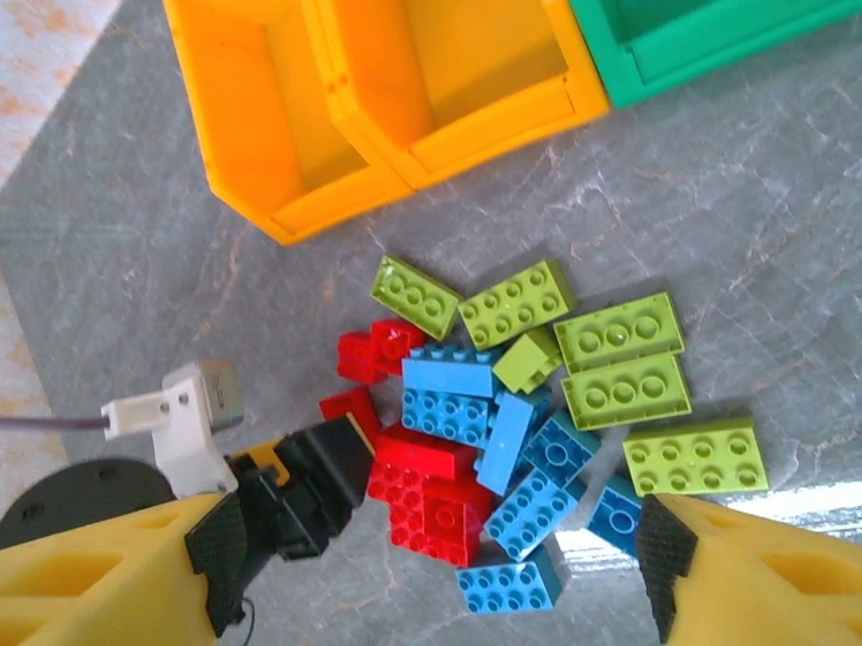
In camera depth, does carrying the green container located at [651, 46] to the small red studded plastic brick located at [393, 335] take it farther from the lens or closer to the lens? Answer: Farther
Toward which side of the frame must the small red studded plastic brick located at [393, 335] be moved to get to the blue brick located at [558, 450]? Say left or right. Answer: Right
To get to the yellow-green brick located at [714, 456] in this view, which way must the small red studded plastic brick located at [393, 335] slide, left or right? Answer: Right
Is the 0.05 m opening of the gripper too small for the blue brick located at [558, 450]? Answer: Nope
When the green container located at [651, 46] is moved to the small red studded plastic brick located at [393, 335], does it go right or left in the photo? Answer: Left
